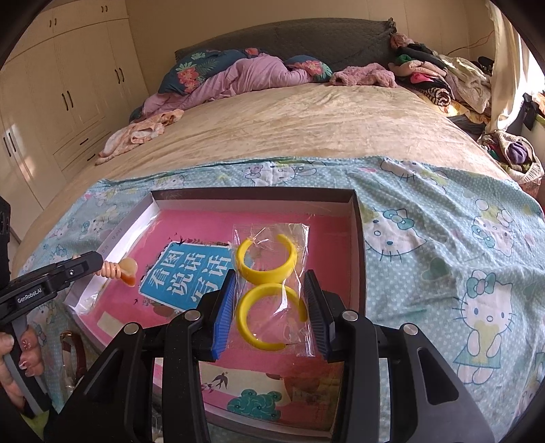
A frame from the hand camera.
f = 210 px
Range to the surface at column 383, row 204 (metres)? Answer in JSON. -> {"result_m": 0.237}
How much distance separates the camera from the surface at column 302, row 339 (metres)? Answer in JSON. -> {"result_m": 0.096}
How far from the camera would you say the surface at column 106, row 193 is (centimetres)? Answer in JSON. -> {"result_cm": 43.1}
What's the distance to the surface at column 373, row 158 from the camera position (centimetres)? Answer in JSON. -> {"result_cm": 30.6}
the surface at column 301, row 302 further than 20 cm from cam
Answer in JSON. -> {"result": false}
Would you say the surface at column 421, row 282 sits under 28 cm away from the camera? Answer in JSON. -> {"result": true}
